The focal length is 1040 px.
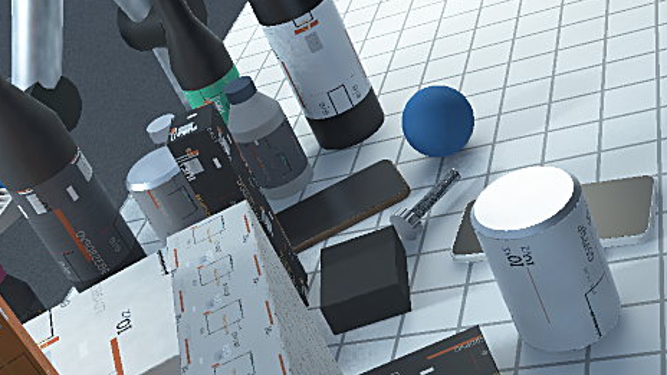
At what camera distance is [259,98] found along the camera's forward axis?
1001 millimetres

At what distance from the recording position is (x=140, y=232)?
1103mm

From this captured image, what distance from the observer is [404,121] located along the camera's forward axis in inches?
37.71

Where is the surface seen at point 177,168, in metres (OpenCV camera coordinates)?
(-0.136, -0.016, 0.905)

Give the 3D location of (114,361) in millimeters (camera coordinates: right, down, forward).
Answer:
(-171, 136, 807)

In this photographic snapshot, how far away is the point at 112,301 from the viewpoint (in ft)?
2.894

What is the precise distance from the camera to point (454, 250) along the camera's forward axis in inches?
33.16

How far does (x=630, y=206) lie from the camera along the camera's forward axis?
80.0 centimetres

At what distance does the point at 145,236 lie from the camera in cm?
109.0

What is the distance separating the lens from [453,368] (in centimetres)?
70.5

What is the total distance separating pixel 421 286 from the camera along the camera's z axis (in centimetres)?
83.5

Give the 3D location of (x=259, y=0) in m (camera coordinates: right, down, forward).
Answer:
(-0.070, -0.177, 0.990)
